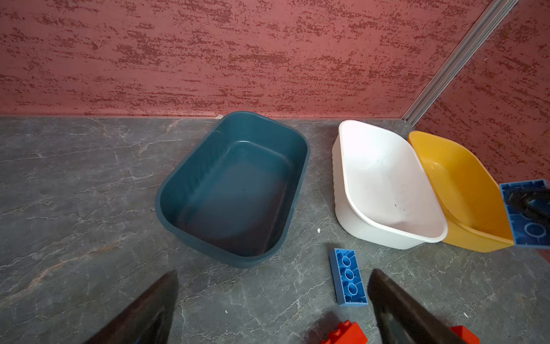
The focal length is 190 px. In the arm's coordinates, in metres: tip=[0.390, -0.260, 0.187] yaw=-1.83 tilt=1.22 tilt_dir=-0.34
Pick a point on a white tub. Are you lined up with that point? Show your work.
White tub: at (388, 209)
Spot straight below the gripper: (240, 329)
Gap right in the image ≈ 0.264 m
Gap up in the image ≈ 0.171 m
Image right, in the arm's axes = (cos(yaw), sin(yaw)) = (cos(-1.83), sin(-1.83)) = (-0.256, -0.967)
Image up, in the arm's axes = (-sin(yaw), cos(yaw)) = (0.967, -0.256)
Move = gap right × image right + gap up × image up = 0.264 × (-0.256, -0.967) + 0.171 × (0.967, -0.256) = (0.098, -0.299) m
New position = tip + move = (0.390, -0.260) + (0.098, -0.299) = (0.488, -0.559) m
Length of the move = √(0.098² + (-0.299)²) = 0.315 m
Lined up (within 0.02 m)? 0.315 ≥ 0.02, so no
